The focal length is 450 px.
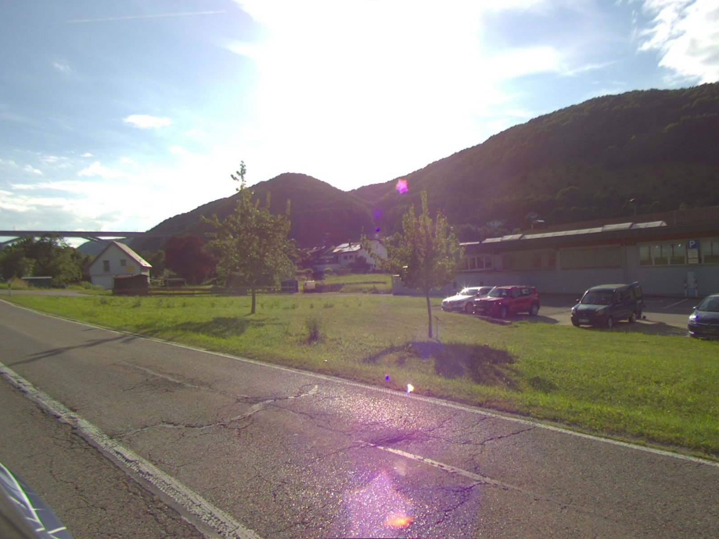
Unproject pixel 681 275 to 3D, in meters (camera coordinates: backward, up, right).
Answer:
(-29.56, -0.39, 21.79)

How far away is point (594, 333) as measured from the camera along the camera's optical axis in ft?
56.9

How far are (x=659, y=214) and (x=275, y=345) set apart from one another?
57.3 metres

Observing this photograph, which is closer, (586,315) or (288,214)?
(586,315)

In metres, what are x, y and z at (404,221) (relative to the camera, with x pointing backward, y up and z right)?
(-14.04, 1.48, 1.42)

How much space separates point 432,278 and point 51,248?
239ft

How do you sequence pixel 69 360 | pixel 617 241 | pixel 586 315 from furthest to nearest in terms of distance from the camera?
pixel 617 241
pixel 586 315
pixel 69 360

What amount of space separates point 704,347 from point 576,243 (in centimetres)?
2347

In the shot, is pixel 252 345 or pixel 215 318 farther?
pixel 215 318

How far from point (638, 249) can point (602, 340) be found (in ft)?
66.1

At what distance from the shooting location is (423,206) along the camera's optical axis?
14266 mm

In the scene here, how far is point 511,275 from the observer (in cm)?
3902

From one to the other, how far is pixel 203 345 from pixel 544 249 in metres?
34.2

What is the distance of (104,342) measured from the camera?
10.2 meters

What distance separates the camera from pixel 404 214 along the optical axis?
1398 cm

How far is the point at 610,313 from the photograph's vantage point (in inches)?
743

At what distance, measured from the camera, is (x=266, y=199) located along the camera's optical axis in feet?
69.2

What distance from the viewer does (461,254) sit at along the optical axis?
13.5 metres

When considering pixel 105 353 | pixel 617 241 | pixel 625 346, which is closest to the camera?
pixel 105 353

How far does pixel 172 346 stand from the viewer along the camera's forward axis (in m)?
9.43

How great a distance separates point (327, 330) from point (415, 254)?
3705 millimetres

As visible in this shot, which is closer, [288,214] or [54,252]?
[288,214]

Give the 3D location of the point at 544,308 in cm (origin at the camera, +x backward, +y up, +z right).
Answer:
(-2904, -251, 1219)
